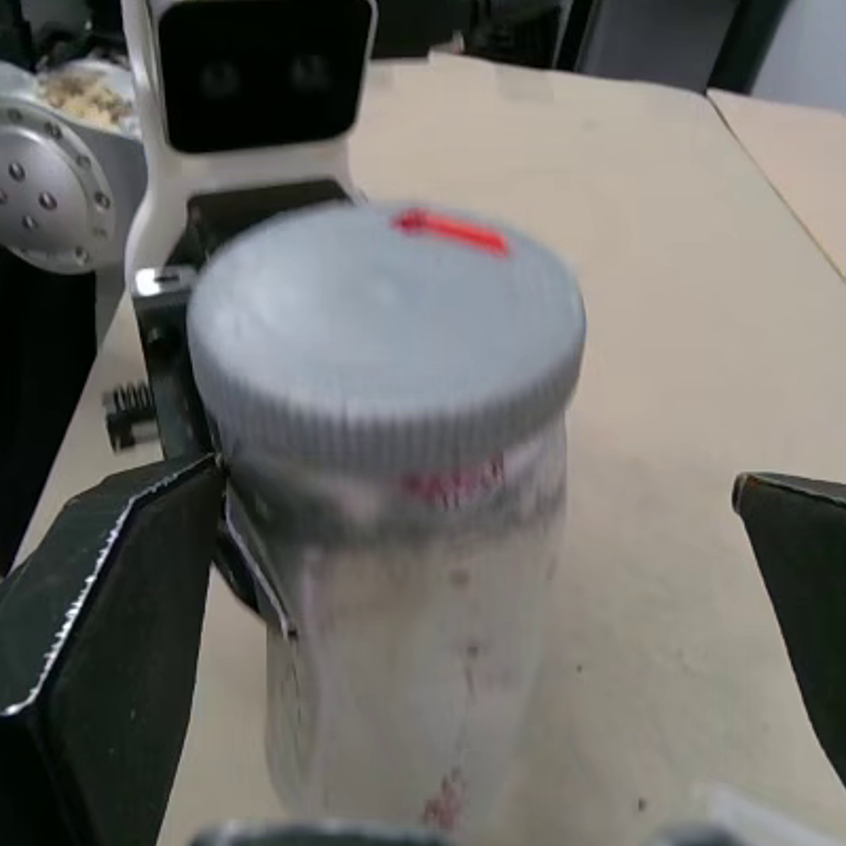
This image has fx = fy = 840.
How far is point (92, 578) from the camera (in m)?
0.067
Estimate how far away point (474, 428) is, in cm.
9.4
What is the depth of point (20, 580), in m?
0.067
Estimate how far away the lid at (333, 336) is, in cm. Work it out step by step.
Real span ≈ 4.8 cm
Endpoints: (188, 332), (581, 344)
Span in the image = sqrt((581 - 188)^2 + (344 - 332)^2) = 393 px
Depth = focal length * real span / span in the image = 840 * 4.8 / 393 = 10.3 cm
